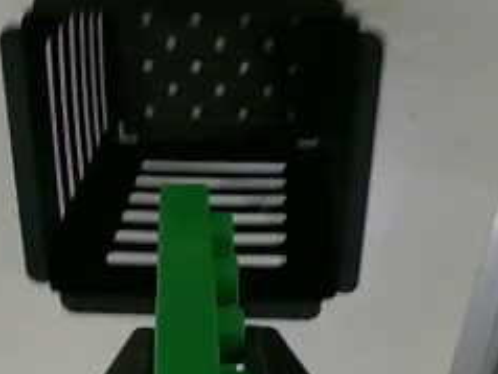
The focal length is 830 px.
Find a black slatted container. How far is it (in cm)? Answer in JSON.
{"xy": [233, 92], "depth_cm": 29.9}
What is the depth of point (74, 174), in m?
0.23
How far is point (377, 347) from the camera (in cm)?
34.9
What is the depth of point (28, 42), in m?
0.19
